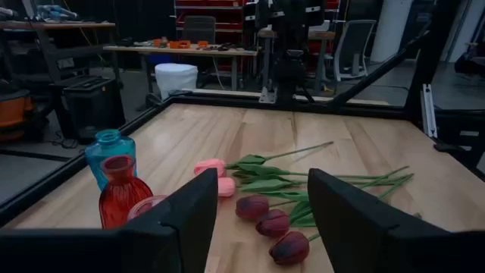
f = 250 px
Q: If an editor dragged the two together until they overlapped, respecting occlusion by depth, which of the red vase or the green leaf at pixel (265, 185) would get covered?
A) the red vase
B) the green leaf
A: B) the green leaf
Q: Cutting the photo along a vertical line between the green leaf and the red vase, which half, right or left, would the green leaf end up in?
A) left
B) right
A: B) right
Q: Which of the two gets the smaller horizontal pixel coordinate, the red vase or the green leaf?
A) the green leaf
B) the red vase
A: B) the red vase
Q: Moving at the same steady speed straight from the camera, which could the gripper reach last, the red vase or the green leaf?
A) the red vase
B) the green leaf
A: B) the green leaf
